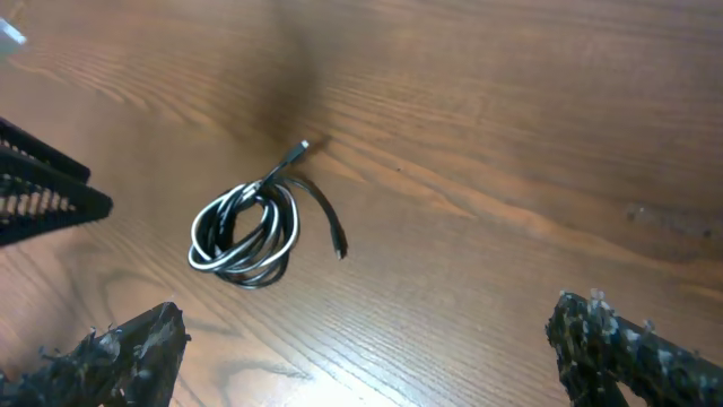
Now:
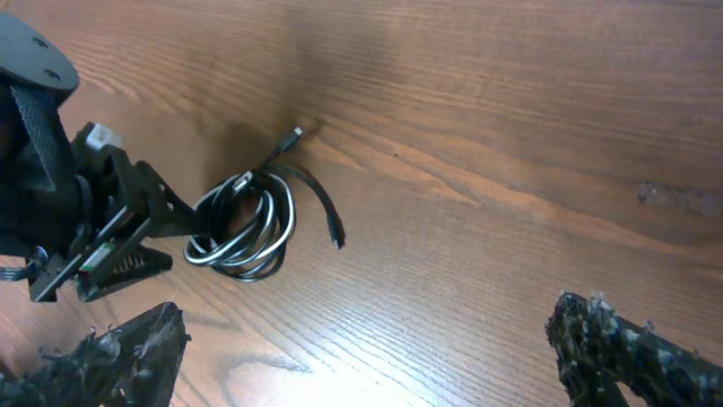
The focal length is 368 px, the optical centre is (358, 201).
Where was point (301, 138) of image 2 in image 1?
[307, 151]
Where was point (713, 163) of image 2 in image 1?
[696, 185]
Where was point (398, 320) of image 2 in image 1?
[397, 329]
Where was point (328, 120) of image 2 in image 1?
[333, 134]
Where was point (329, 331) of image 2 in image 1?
[329, 339]
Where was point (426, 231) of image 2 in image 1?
[426, 243]
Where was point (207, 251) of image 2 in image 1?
[211, 258]
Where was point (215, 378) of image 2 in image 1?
[215, 384]
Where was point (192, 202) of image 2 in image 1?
[198, 210]
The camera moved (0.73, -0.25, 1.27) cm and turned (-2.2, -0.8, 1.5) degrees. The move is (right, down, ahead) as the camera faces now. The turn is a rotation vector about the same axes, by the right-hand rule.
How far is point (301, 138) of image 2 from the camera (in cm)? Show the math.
Same point in image 1: (307, 151)
Lens distortion: small
Corrected for the turn = (307, 151) rotated by (2.2, 0.8, -1.5) degrees = (310, 138)
Disparity in x = 310 - 301 = 9 px, too small to triangulate
Depth: about 37.0 cm
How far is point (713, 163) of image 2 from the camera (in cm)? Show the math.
Same point in image 1: (696, 185)
Lens distortion: small
Corrected for the turn = (696, 185) rotated by (2.2, 0.8, -1.5) degrees = (706, 161)
Disparity in x = 706 - 713 = -7 px, too small to triangulate
Depth: about 24.3 cm
